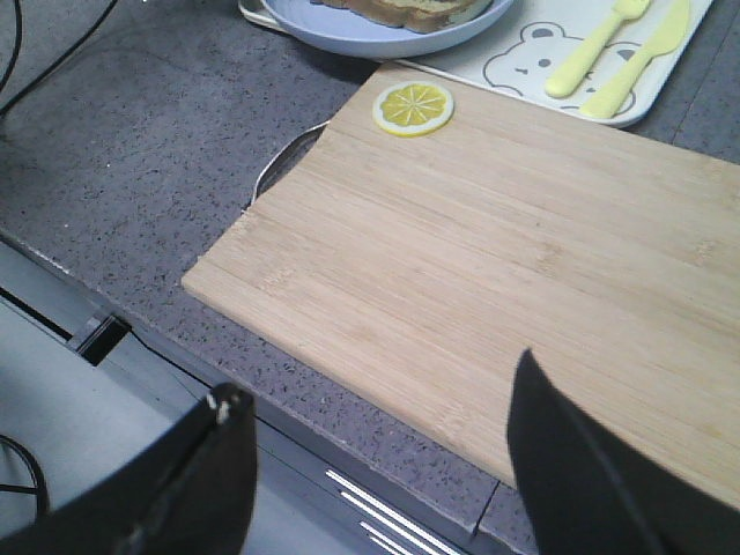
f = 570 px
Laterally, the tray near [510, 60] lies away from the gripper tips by 4 in right.
